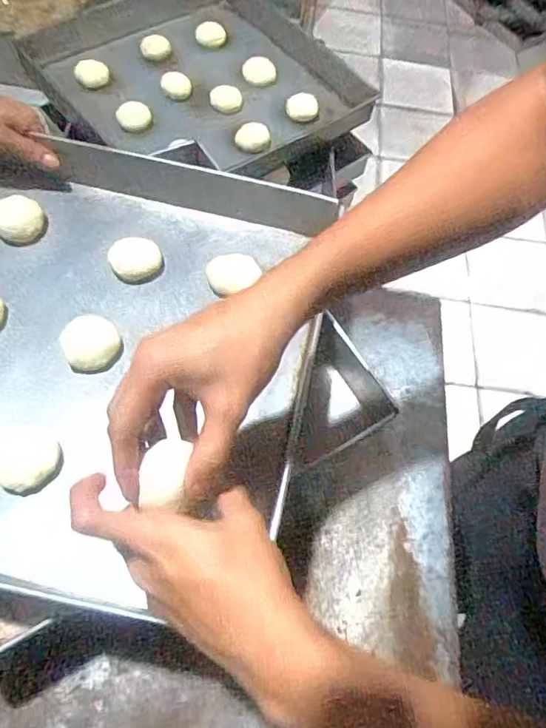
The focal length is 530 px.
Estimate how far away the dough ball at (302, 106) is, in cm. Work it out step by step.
Edge pixels: (285, 107), (319, 107)
Real size ~ 6.0 cm
Size in the image = 319 - 285 = 34 px
Depth = focal length * real size / size in the image = 530 * 6.0 / 34 = 93.5 cm
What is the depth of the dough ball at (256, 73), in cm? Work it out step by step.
Edge pixels: (241, 71), (276, 71)
Real size ~ 6.6 cm
Size in the image = 276 - 241 = 35 px
Depth = focal length * real size / size in the image = 530 * 6.6 / 35 = 99.9 cm
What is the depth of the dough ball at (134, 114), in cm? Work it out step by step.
Edge pixels: (115, 116), (152, 116)
Real size ~ 6.3 cm
Size in the image = 152 - 115 = 37 px
Depth = focal length * real size / size in the image = 530 * 6.3 / 37 = 90.2 cm
